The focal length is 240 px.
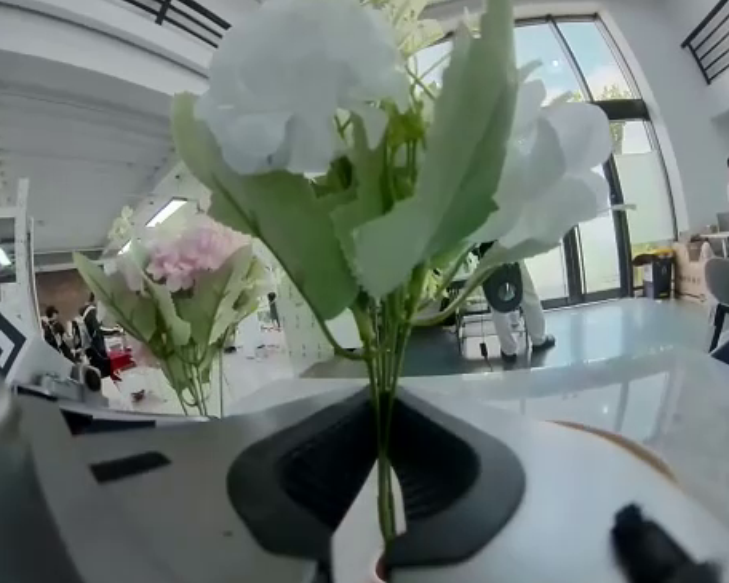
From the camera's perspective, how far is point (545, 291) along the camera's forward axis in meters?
2.77

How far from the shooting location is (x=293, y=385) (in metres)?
0.72

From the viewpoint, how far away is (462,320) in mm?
2732

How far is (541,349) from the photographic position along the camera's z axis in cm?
190.0

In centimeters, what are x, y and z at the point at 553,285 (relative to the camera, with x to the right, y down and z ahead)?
(253.7, -3.9, 270.8)

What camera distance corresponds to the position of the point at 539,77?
86.19 inches

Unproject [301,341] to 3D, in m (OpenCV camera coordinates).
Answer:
(-0.965, 0.762, 3.661)

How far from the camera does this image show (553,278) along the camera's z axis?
2696mm

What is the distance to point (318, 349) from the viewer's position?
3552 mm

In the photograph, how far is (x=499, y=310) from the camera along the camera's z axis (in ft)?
5.72

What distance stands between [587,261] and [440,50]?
3.93m

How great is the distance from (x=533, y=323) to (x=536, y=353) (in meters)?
0.28

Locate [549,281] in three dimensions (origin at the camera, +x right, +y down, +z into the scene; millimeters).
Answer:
(2475, -85, 2734)

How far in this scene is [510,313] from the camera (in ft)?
6.62
